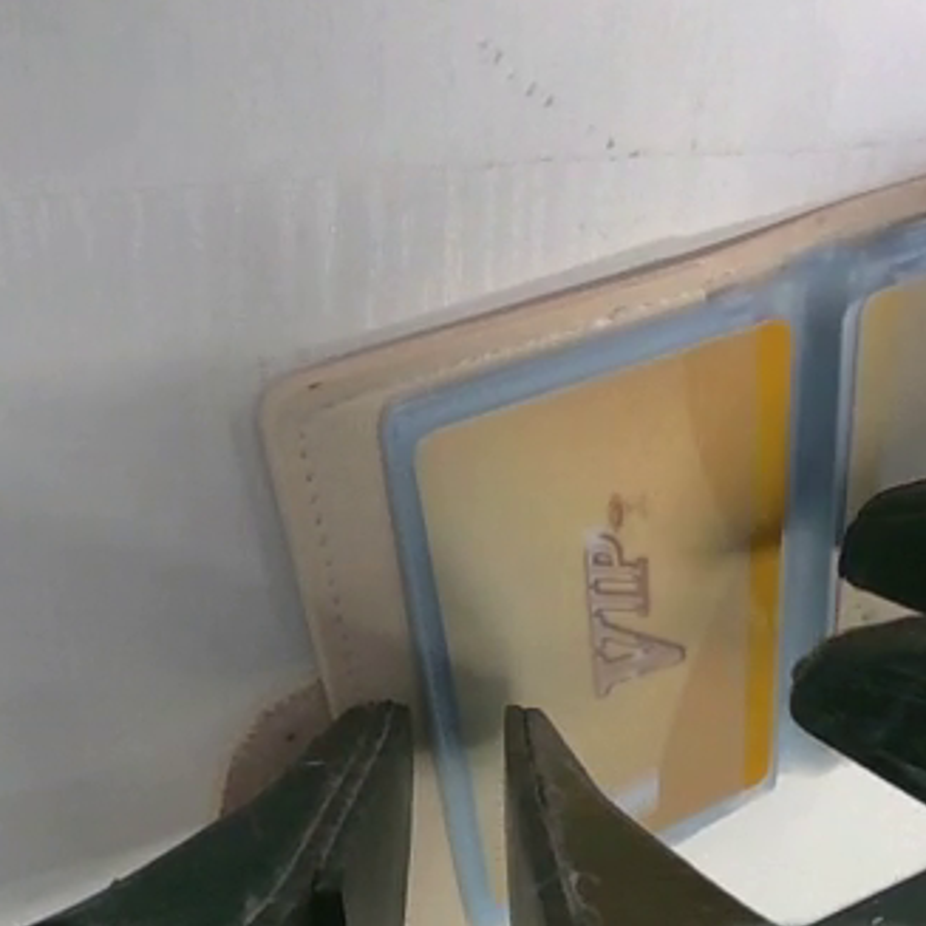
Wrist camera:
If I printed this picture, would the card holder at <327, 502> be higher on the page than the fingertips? Yes.
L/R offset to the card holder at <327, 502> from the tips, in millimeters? 14 millimeters to the left, more or less.
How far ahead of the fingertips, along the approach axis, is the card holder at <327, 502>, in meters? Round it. 0.01 meters or so.
